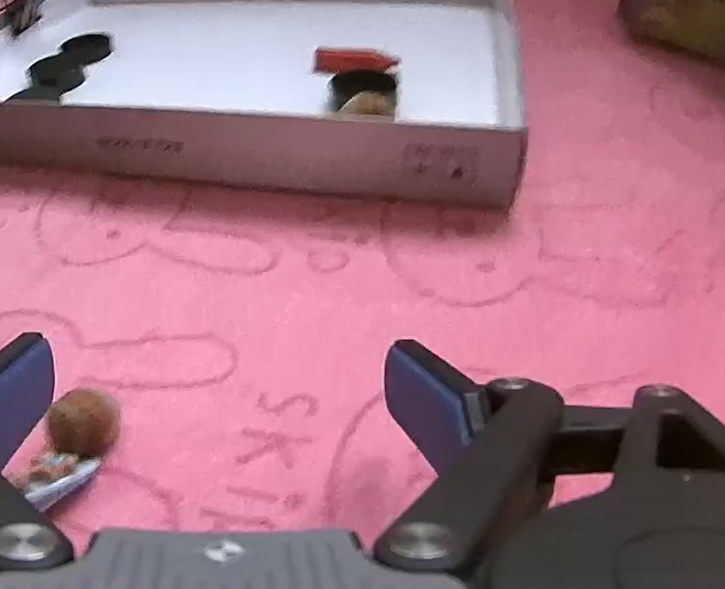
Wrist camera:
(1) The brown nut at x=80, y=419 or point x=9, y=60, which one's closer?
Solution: The brown nut at x=80, y=419
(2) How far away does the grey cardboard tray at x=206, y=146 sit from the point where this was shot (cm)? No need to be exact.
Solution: 26 cm
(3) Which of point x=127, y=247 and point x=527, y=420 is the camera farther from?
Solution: Point x=127, y=247
